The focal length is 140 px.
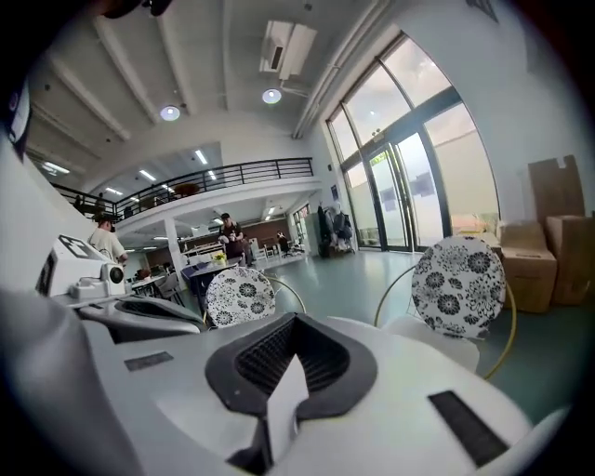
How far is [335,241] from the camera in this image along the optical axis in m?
3.73

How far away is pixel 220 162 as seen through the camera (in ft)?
12.57

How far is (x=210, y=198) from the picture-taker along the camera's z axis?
3576mm

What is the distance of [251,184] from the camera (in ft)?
12.70

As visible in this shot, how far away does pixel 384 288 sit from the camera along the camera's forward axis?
163.3cm

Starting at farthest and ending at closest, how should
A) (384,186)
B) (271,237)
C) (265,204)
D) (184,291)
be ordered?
(271,237) > (265,204) > (184,291) > (384,186)

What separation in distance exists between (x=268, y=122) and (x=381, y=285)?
5708 mm

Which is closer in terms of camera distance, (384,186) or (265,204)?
(384,186)

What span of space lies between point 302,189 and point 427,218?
3504 mm

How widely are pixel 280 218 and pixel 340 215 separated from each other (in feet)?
11.07

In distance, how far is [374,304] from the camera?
1.41 meters

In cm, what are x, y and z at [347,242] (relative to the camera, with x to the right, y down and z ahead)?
(130.7, -2.2, 362.5)

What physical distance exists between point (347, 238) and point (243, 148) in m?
4.19

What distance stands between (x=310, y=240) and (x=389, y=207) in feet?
8.62

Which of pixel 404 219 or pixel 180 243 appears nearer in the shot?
pixel 404 219

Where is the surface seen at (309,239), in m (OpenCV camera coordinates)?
(0.383, -0.124, 4.845)

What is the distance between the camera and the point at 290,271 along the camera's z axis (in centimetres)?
341.1

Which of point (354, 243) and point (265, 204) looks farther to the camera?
point (265, 204)

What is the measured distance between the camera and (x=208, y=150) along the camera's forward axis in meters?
3.60

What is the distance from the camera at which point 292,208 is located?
235.23 inches

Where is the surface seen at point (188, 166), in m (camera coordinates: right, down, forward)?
(-3.633, -2.526, 3.635)

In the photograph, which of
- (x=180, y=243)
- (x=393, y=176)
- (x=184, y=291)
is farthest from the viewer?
(x=180, y=243)

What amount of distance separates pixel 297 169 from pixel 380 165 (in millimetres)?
2691
